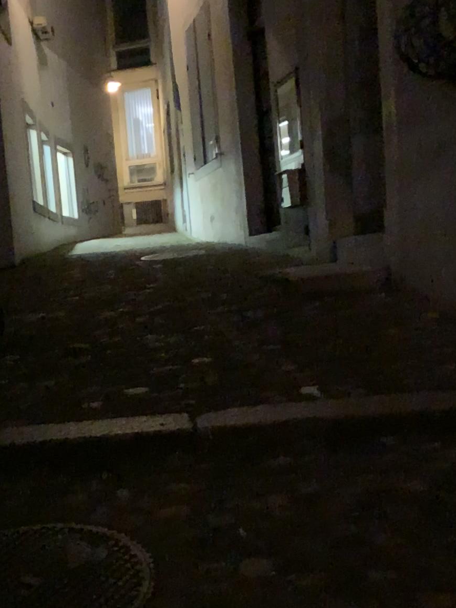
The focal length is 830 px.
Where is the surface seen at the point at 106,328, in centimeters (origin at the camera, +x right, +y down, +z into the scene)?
(-68, 14, 467)

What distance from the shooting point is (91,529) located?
253cm

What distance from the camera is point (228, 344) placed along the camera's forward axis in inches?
171

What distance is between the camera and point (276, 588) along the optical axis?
2.18 m

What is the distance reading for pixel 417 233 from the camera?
497 centimetres

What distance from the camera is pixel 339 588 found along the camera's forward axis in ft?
7.16

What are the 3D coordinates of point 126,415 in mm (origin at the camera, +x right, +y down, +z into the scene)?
(-414, 454, 3369)

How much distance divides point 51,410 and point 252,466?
3.18 feet

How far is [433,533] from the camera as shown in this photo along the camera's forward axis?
2461 millimetres

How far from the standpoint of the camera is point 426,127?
15.7ft

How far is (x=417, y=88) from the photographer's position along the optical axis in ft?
15.8

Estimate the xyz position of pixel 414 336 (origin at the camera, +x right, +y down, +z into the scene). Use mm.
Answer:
(955, 167, 4305)

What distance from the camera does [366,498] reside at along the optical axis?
2.68 metres
